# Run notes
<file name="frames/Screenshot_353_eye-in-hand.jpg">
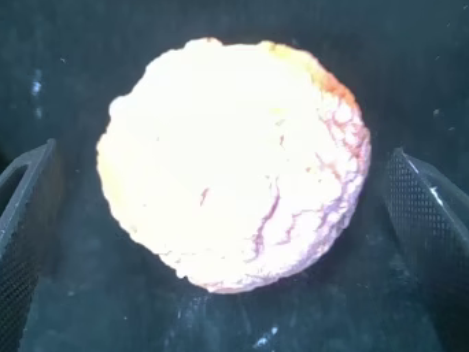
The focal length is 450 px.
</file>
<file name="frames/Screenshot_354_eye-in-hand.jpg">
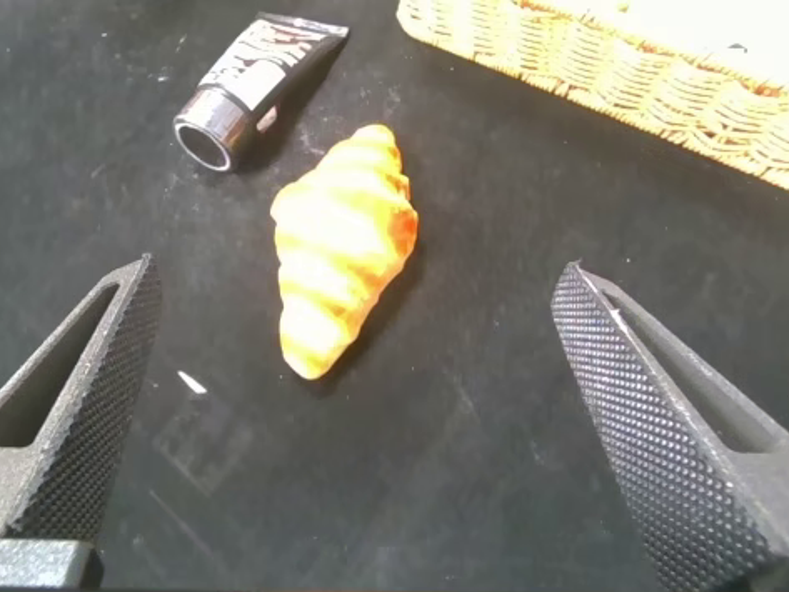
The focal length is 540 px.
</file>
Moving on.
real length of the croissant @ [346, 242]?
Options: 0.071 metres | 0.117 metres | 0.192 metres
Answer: 0.117 metres
